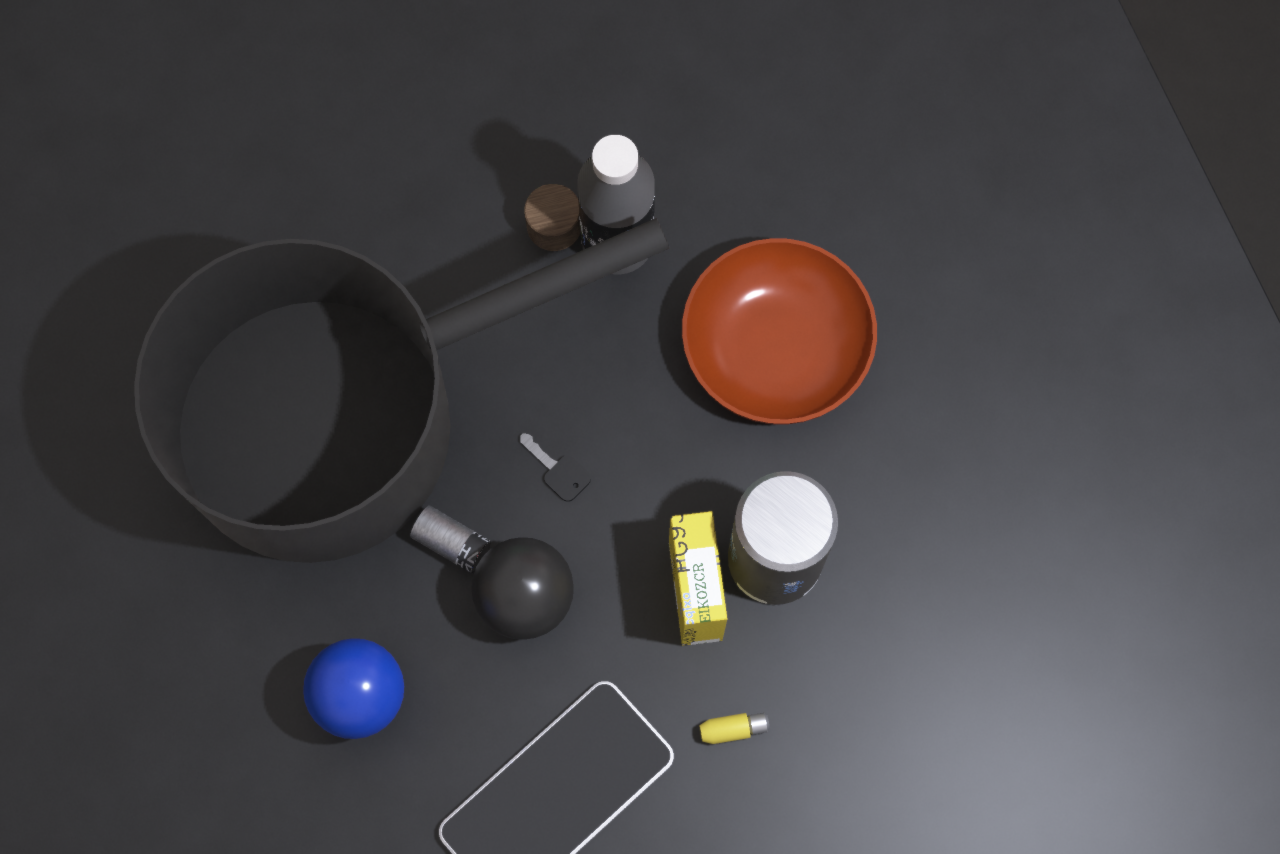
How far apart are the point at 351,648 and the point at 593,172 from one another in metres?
0.354

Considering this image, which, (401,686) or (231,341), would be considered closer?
(401,686)

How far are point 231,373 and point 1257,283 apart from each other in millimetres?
742

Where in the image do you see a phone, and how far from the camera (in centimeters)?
(563, 781), 137.2 centimeters

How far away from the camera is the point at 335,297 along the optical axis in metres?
1.457

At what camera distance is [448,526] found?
1.403 meters

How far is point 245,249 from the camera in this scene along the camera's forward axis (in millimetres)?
1361

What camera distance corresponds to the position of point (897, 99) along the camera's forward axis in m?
1.516

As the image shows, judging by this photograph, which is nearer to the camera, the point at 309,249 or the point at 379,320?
the point at 309,249

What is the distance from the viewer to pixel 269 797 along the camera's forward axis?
1377mm

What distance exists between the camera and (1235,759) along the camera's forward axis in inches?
54.51

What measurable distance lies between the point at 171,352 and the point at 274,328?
0.307 feet

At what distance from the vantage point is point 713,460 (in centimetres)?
144.1

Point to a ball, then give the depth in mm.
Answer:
(353, 688), 1331 mm

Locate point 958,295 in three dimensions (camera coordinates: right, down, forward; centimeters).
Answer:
(23.0, -9.5, 147.5)

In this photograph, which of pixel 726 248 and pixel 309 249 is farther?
pixel 726 248

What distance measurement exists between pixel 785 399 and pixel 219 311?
40.2 cm

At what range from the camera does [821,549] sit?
129.9 cm

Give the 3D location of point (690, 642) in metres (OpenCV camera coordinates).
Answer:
(0.035, 0.148, 1.395)
